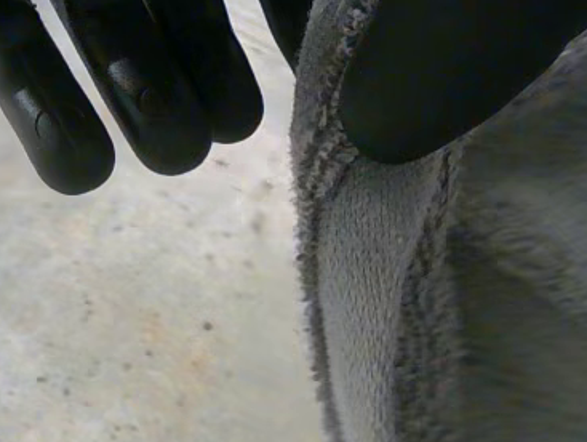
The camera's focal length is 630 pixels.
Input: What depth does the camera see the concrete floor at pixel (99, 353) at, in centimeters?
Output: 59.5 cm
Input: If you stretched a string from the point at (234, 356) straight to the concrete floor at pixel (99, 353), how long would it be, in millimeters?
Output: 143 mm
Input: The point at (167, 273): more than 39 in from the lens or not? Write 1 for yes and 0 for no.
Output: 0
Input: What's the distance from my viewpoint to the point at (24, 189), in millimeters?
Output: 733 mm
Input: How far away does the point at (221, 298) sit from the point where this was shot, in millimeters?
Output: 573 mm
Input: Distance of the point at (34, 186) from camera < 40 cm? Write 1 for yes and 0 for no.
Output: 0
